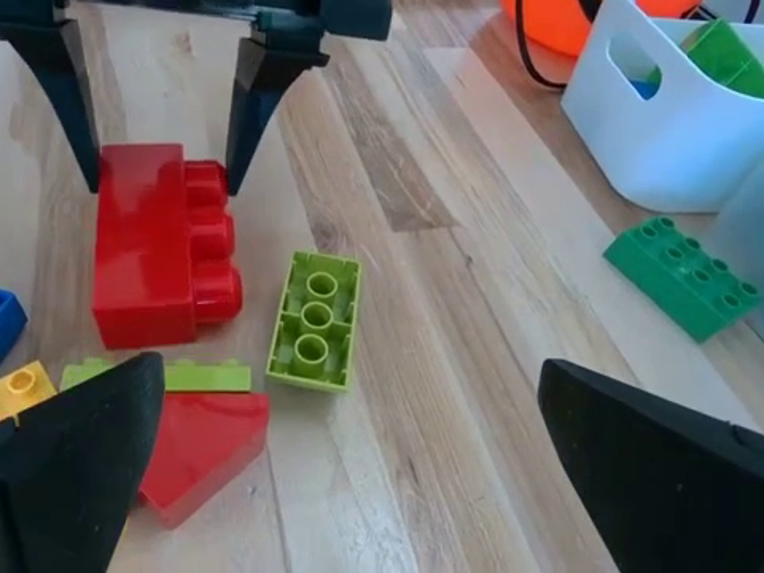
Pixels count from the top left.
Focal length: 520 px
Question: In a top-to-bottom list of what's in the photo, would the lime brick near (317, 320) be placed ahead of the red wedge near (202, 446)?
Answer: yes

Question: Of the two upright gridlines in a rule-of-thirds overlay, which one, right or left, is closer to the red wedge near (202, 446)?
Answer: left

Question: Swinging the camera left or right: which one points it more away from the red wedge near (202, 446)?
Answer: right

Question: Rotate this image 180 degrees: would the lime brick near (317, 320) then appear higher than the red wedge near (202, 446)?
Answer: no

